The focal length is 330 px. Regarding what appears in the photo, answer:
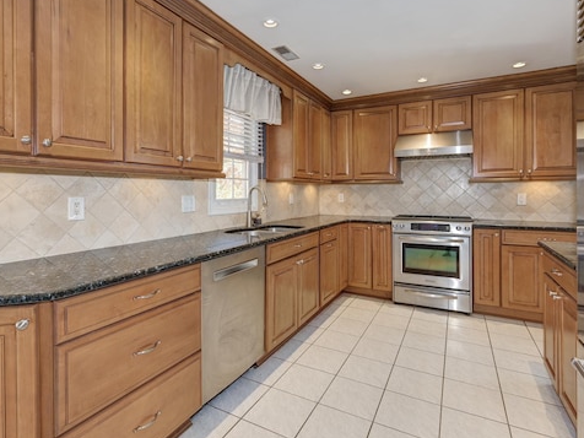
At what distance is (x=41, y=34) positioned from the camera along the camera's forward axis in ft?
4.15

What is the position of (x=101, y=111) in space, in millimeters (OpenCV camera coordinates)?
(-933, -528, 1529)

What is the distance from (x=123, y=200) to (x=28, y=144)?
0.74 metres

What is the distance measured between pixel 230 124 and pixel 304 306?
178 centimetres

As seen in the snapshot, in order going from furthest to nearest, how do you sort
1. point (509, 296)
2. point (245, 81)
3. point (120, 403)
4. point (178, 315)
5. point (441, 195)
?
point (441, 195) → point (509, 296) → point (245, 81) → point (178, 315) → point (120, 403)

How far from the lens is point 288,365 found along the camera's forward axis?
8.10ft

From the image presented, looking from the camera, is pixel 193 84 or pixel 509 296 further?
pixel 509 296

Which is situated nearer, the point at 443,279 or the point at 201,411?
the point at 201,411

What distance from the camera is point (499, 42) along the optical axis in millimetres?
2621

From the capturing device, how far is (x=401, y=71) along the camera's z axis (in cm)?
322

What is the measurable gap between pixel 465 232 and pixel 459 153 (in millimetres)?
886

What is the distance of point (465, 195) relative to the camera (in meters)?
3.96

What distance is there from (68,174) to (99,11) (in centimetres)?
84

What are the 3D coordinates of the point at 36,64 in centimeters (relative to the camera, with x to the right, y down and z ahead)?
(-104, -63, 126)

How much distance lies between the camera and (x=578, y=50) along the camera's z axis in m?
1.41

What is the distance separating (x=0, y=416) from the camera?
106 cm

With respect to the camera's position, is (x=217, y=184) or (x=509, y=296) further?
(x=509, y=296)

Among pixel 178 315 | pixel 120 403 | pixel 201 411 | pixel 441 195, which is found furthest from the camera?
pixel 441 195

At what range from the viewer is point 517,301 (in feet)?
11.1

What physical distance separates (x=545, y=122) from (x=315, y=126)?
2.36 meters

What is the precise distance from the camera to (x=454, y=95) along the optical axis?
369cm

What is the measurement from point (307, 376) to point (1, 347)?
179 centimetres

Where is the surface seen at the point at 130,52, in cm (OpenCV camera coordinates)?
(-85, -88, 164)
